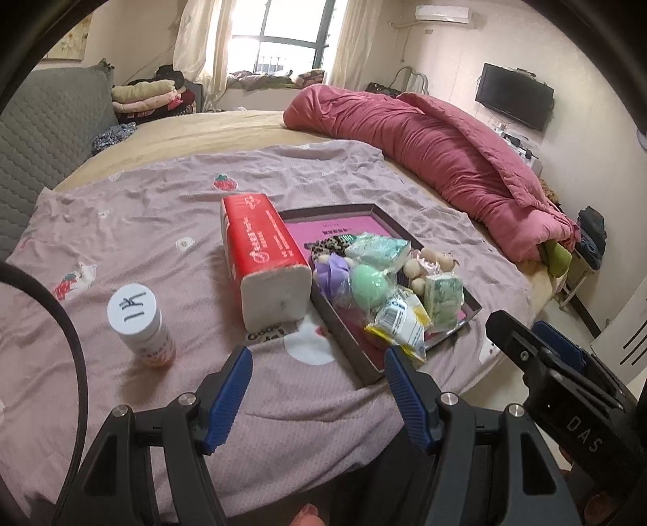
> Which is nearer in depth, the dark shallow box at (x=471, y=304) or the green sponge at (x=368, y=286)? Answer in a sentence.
Of the two, the dark shallow box at (x=471, y=304) and the green sponge at (x=368, y=286), the one nearest the camera is the green sponge.
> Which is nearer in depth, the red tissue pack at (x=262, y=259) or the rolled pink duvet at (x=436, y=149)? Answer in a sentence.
Of the two, the red tissue pack at (x=262, y=259) and the rolled pink duvet at (x=436, y=149), the one nearest the camera is the red tissue pack.
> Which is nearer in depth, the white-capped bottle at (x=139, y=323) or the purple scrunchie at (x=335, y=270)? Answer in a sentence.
Of the two, the white-capped bottle at (x=139, y=323) and the purple scrunchie at (x=335, y=270), the one nearest the camera is the white-capped bottle.
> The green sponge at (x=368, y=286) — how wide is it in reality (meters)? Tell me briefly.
Width-wise, the green sponge at (x=368, y=286) comes in at 0.041 m.
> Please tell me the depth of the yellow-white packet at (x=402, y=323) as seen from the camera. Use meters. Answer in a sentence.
The distance from the camera to the yellow-white packet at (x=402, y=323) is 0.240 m.
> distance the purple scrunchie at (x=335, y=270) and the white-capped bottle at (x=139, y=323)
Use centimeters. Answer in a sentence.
Taking depth into account, the purple scrunchie at (x=335, y=270) and the white-capped bottle at (x=139, y=323) are 21.5 cm apart.
